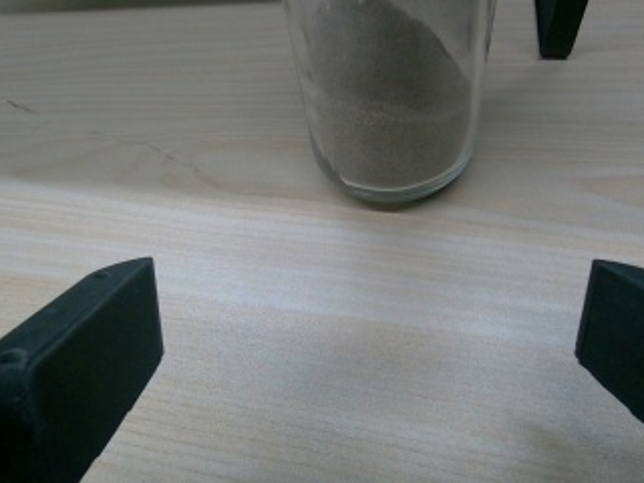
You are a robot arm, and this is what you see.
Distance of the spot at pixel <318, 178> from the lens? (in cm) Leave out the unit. 22
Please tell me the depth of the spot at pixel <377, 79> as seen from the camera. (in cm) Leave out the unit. 15
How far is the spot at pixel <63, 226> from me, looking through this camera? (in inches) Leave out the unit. 9
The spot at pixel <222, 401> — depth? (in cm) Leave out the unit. 16
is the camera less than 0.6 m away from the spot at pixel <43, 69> yes
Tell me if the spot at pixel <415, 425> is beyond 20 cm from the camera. no
